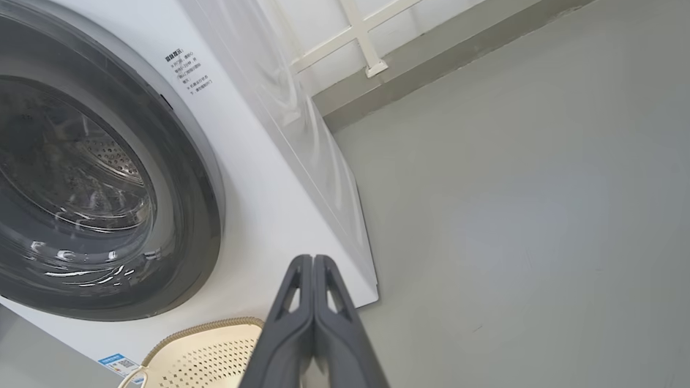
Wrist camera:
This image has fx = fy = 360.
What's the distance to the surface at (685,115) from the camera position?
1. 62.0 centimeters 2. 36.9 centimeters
1
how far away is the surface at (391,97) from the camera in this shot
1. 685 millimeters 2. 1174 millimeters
2
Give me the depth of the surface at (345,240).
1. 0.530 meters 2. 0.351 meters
1
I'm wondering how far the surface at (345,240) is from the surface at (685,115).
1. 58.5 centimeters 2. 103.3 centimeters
1
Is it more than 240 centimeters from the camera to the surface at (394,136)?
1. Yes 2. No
2
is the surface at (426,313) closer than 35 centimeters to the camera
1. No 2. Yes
1
